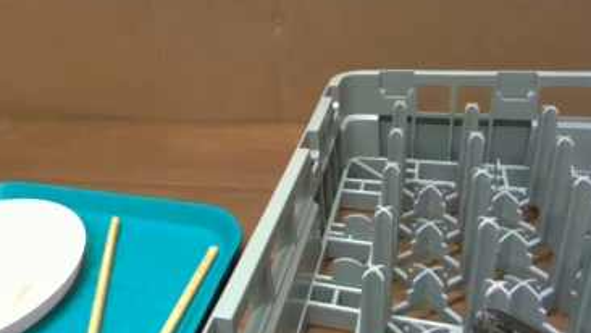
Point [249, 293] is how far from the camera?
Answer: 0.238 m
How much greater is the camera distance to point [289, 94] than to point [493, 201]?
Answer: 0.194 m
Could you figure out which of point [532, 201] and point [412, 298] is farther away?
Answer: point [532, 201]
What depth would a depth sensor at the camera report for point [381, 217]?
Answer: 0.298 m
distance camera point [81, 269]
Answer: 0.398 m
Compute the norm of the vector from point [249, 293] to point [532, 201].
Answer: 0.294 m
